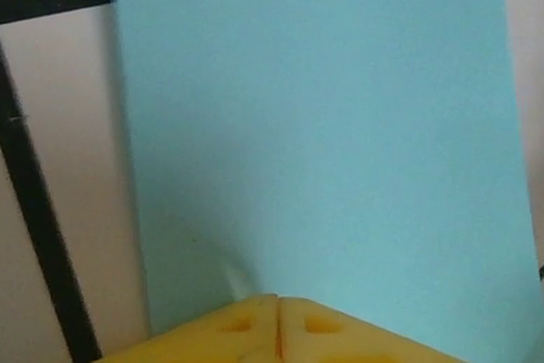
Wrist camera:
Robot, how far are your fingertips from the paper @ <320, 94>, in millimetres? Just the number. 41
